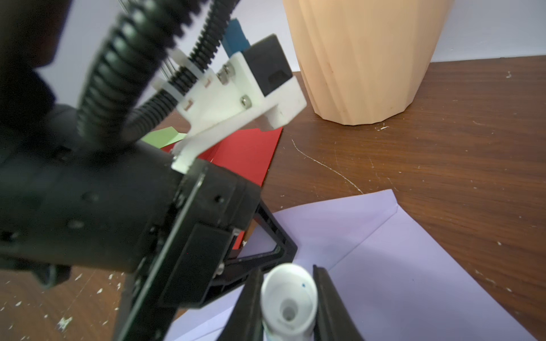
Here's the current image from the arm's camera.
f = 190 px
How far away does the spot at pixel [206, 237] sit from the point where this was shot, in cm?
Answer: 8.1 centimetres.
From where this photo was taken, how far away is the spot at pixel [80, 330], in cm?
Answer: 18.9 centimetres.
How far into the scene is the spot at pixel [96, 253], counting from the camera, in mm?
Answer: 81 millimetres.
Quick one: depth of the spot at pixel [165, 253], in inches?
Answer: 3.0 inches.
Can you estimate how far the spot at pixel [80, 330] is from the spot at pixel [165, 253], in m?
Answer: 0.228 metres.
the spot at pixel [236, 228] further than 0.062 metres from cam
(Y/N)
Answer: Y.
